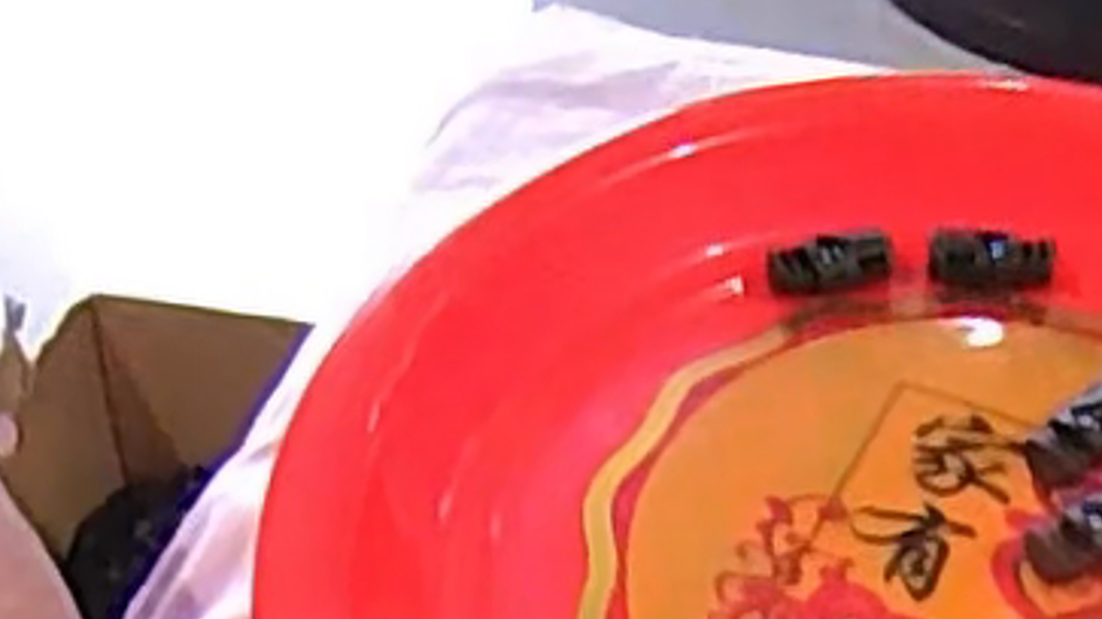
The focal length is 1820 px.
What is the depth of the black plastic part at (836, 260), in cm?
39.7
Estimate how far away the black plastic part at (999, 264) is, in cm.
40.2
